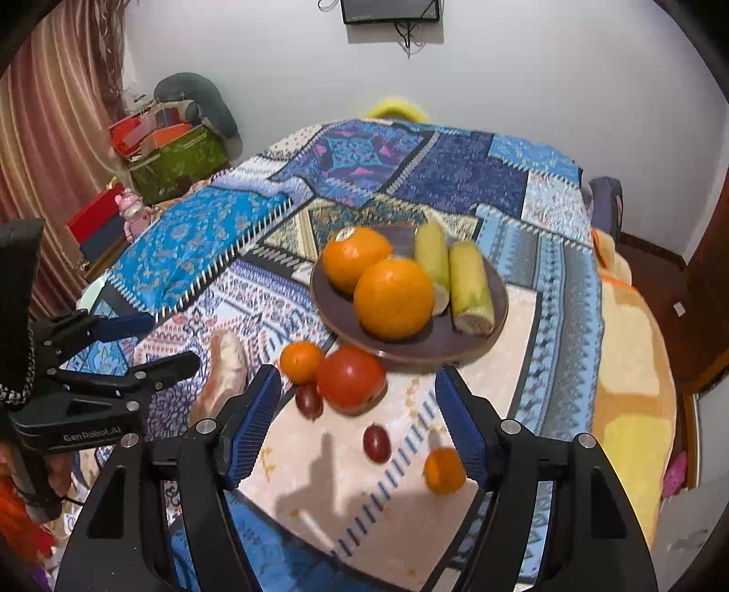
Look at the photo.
- farther from camera: the dark round plate near column 455, row 345 than the patterned bedspread near column 191, row 246? Return a boolean.
- false
- I need the actual distance from the dark red grape near column 377, row 443 to the red tomato near column 351, row 380, not the on-screen one. Reply in plain English.
- Around 0.048 meters, point to point.
- distance camera the dark red grape near column 377, row 443
Reply in plain English.
- The depth is 0.174 meters.
- Would you say the red tomato near column 351, row 380 sits under 0.1 meters away from the camera? Return a boolean.
- false
